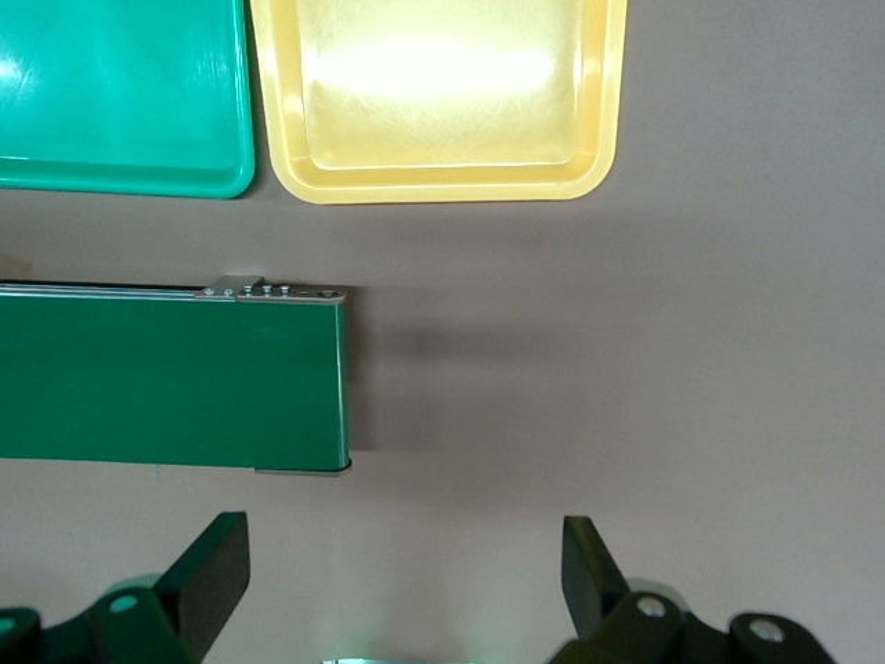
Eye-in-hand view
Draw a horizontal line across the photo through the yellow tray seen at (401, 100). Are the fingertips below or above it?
below
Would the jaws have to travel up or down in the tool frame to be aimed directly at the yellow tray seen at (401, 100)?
up
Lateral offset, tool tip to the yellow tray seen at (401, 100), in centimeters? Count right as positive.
-2
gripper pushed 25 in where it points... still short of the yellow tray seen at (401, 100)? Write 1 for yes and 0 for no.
0
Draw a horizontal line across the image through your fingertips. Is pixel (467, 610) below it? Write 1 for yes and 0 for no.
1
